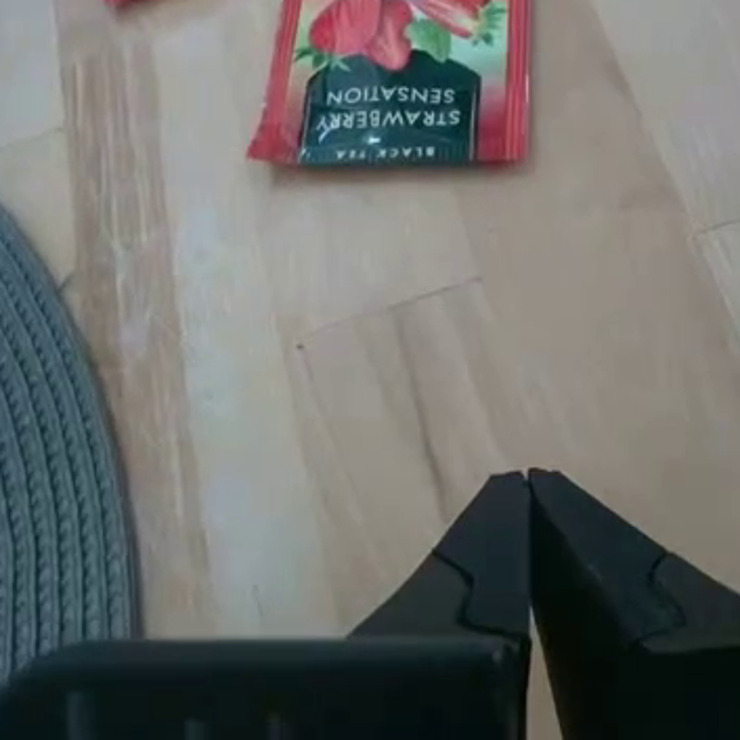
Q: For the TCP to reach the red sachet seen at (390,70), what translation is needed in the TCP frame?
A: Roughly 0.027 metres to the left, 0.068 metres up and 0.085 metres forward.
